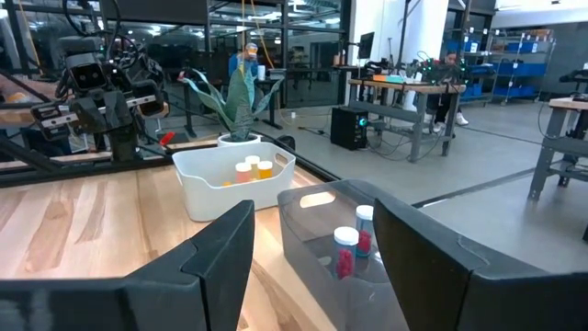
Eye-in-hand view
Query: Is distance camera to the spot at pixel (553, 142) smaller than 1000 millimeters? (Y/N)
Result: N.
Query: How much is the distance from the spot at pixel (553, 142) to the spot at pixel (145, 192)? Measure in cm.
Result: About 282.0 centimeters.
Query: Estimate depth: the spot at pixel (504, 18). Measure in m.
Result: About 5.053 meters.
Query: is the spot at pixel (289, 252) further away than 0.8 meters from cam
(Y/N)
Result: N.
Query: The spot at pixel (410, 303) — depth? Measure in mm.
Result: About 82 millimeters.
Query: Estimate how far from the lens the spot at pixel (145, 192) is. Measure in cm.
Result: About 56.1 centimeters.
